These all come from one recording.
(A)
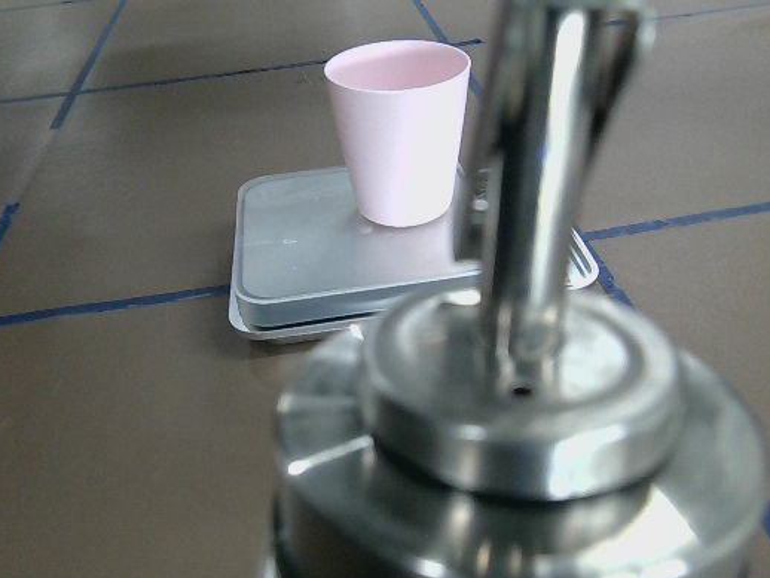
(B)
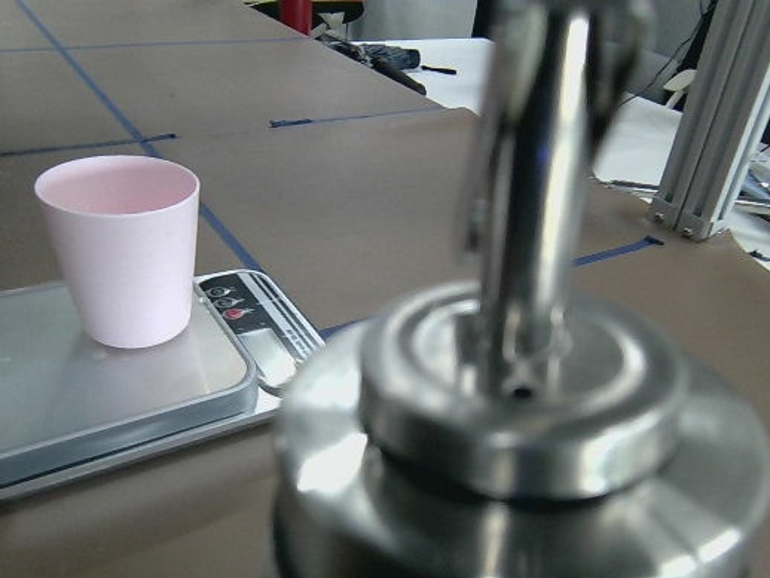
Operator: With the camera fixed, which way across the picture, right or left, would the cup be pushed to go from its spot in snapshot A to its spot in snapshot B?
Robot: Left.
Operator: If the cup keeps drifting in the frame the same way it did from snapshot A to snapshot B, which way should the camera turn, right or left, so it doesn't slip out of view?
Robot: Left.
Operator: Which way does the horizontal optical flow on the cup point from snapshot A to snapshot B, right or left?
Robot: Left.
